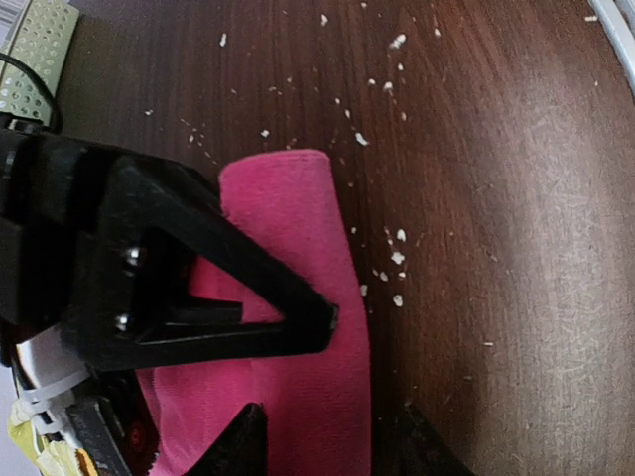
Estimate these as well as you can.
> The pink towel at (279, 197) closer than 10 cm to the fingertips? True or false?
True
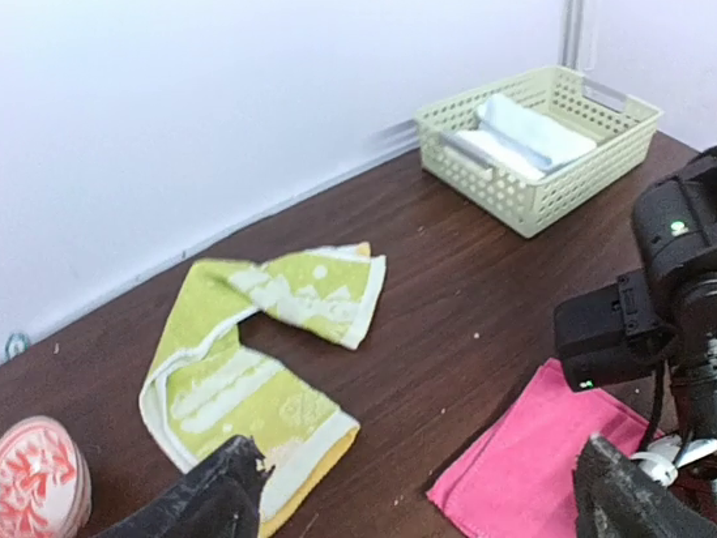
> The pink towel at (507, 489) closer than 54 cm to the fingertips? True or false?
True
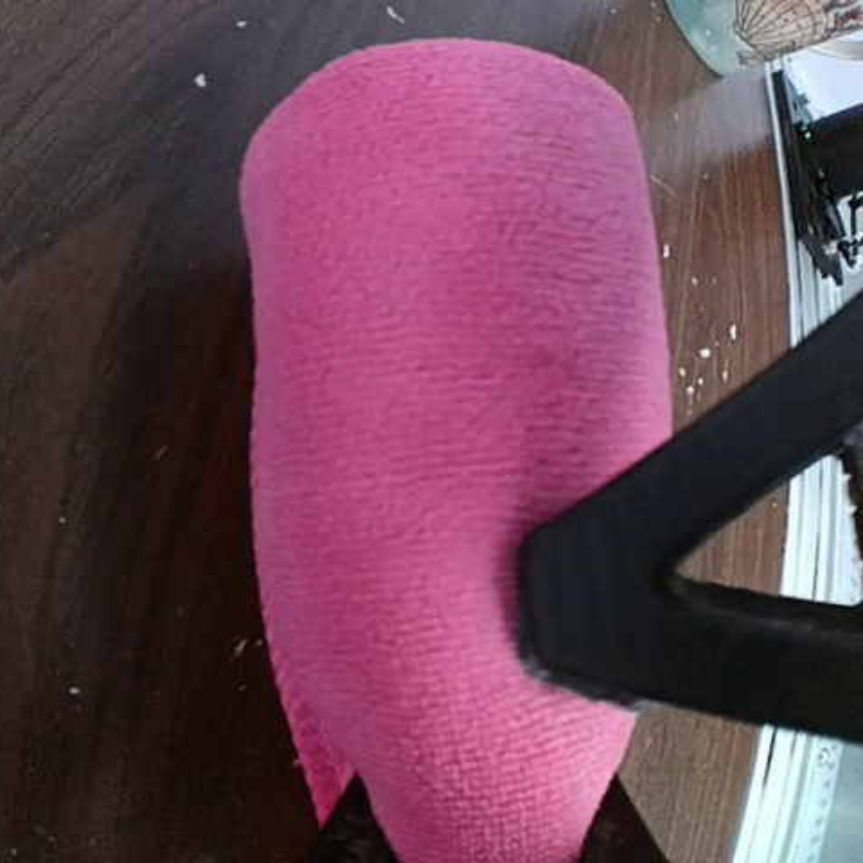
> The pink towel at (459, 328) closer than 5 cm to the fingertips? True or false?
False
